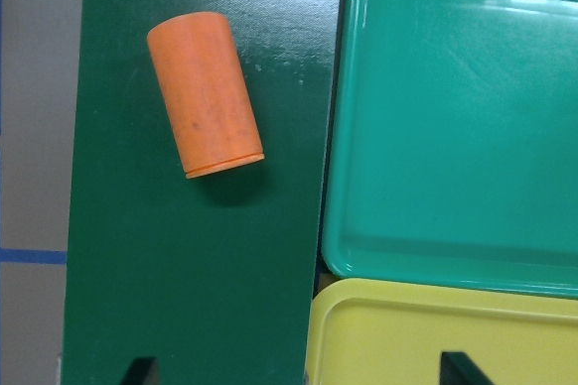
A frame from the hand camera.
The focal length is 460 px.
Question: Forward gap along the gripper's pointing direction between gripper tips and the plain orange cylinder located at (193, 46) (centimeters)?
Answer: 9.1 cm

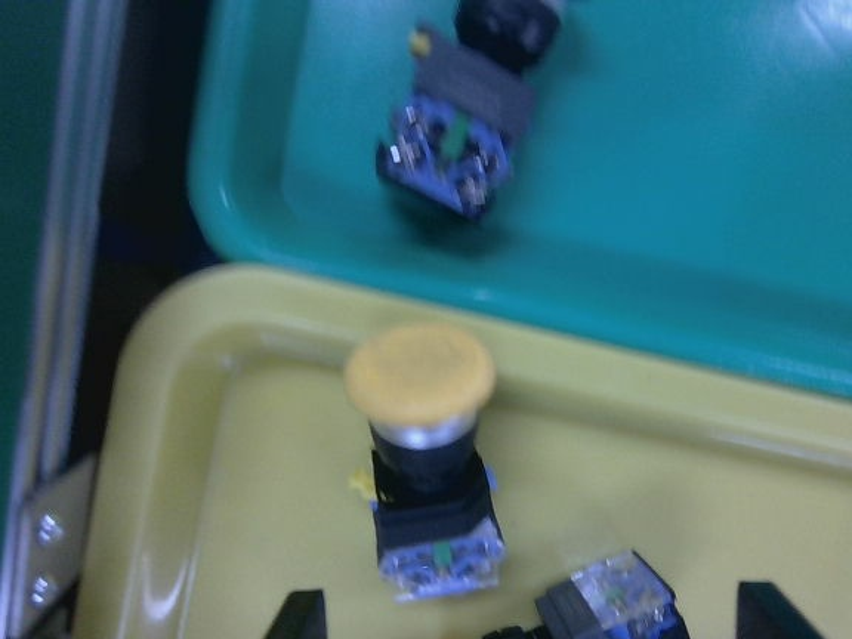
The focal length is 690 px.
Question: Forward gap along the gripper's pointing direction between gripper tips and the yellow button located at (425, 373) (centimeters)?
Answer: 1.7 cm

